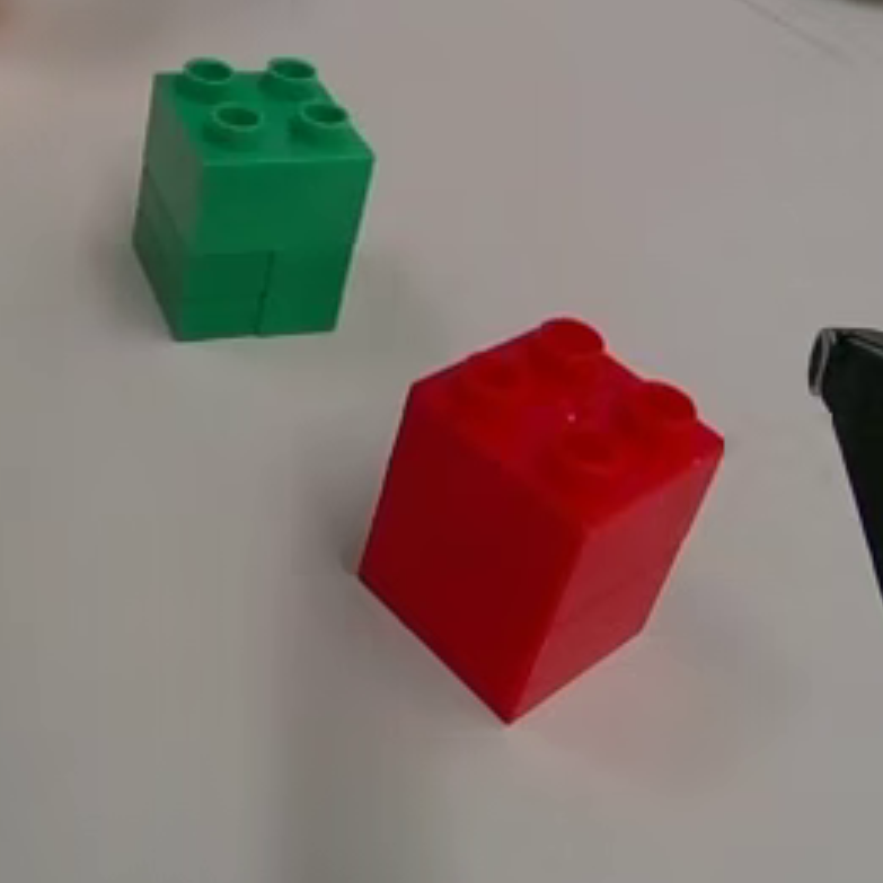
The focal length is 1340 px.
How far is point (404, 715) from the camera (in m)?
0.179
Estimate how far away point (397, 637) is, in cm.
19.0
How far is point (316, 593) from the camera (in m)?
0.194
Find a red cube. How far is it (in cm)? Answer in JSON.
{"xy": [549, 471], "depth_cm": 16.8}
